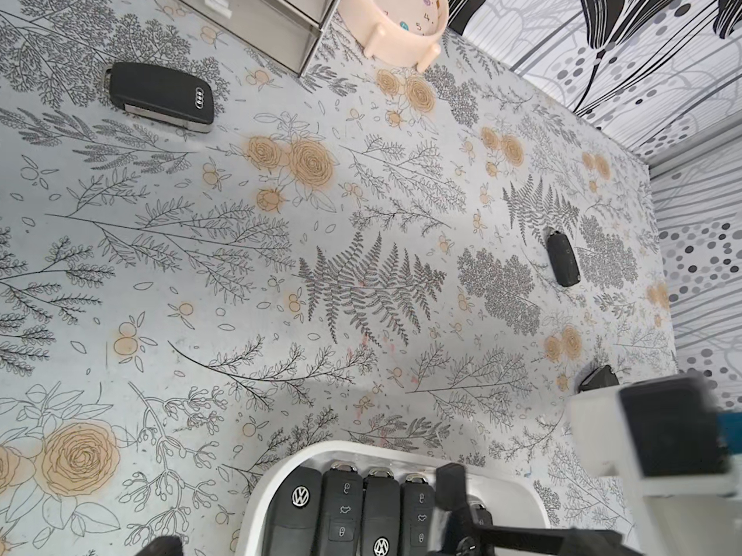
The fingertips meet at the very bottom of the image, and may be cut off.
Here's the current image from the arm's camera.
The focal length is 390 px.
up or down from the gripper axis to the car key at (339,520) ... down
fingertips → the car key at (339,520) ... 20.1cm
